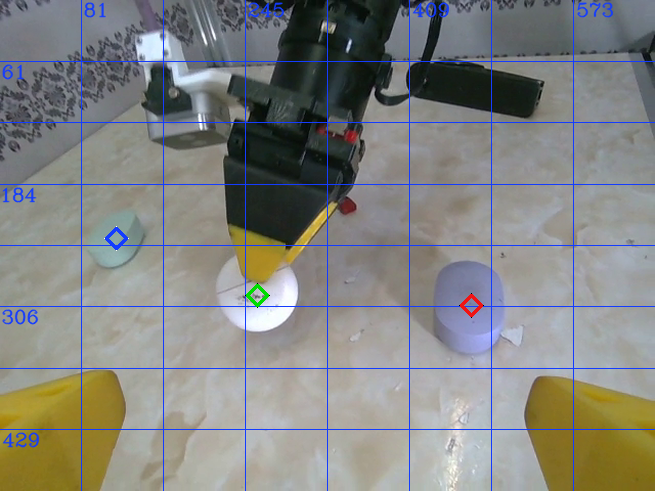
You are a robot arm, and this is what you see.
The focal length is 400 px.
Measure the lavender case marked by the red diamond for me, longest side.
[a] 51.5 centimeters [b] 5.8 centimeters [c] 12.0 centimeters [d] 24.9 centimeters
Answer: b
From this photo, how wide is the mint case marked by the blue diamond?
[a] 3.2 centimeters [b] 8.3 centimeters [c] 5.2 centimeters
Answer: c
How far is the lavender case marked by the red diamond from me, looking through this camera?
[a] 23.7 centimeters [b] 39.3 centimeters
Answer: a
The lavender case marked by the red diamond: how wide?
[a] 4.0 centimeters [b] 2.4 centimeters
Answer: a
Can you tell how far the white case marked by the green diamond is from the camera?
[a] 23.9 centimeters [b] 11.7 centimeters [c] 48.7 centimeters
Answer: a
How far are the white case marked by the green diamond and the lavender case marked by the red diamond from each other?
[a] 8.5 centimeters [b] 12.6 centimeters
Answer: b
